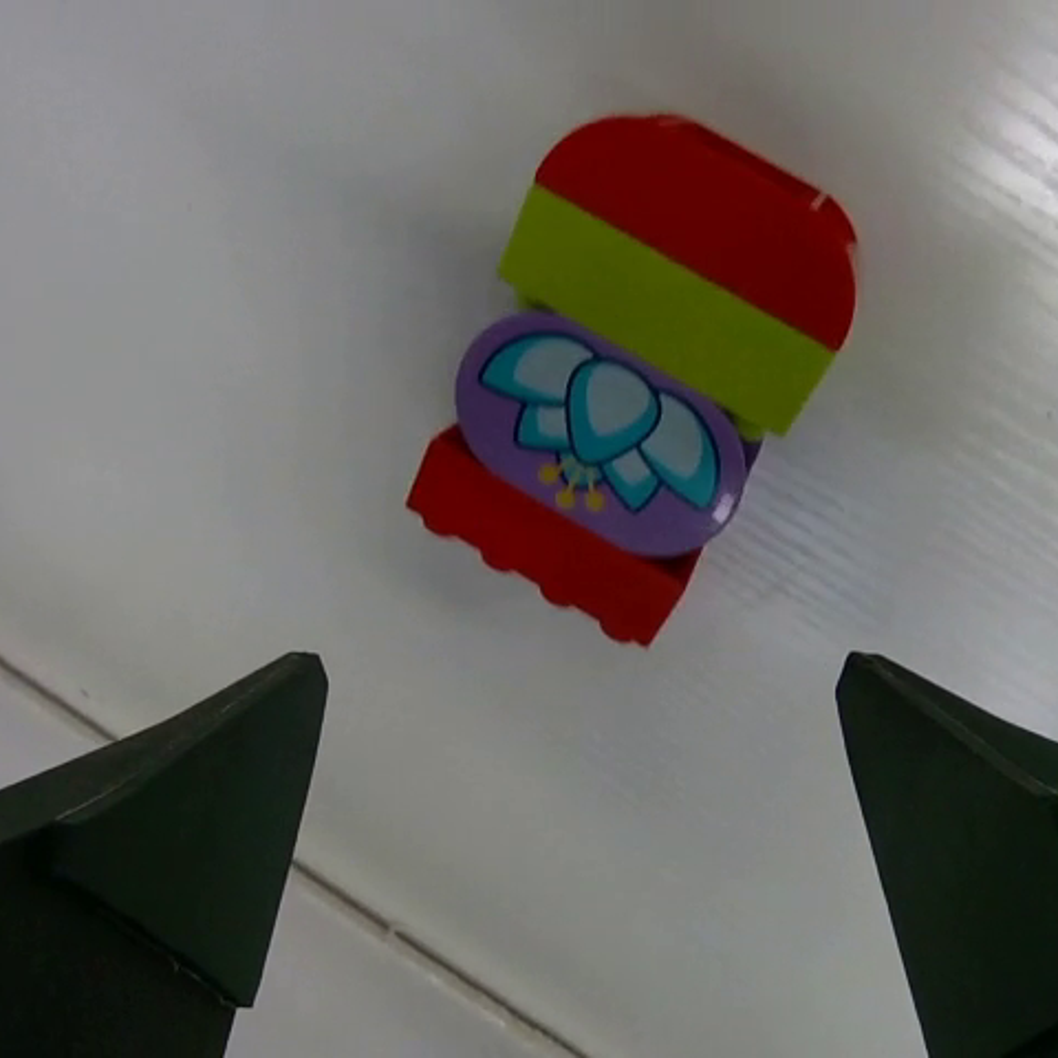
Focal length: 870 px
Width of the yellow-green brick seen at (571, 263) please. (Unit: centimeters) Maybe 1.8 centimeters.
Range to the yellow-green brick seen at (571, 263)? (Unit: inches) The yellow-green brick seen at (571, 263) sits about 6.3 inches away.
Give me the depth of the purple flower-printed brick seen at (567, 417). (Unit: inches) Maybe 6.8 inches.
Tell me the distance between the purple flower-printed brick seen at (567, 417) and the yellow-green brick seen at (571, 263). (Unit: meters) My estimate is 0.030 meters.
